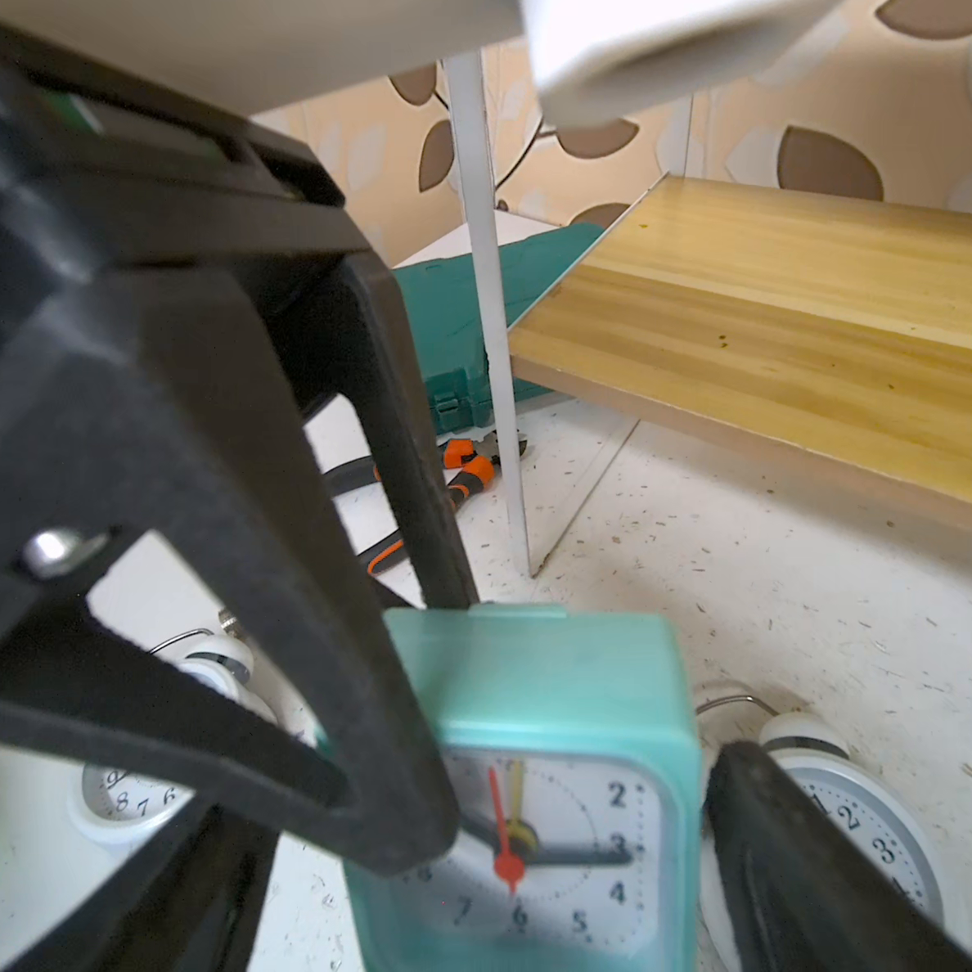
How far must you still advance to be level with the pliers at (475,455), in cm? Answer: 32
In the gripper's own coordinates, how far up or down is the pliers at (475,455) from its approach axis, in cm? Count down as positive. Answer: 9
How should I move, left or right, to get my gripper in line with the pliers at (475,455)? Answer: left
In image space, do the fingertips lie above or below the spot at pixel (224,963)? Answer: Above.
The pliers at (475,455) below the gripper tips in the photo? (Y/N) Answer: N.
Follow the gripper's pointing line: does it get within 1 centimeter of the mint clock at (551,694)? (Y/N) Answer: N.
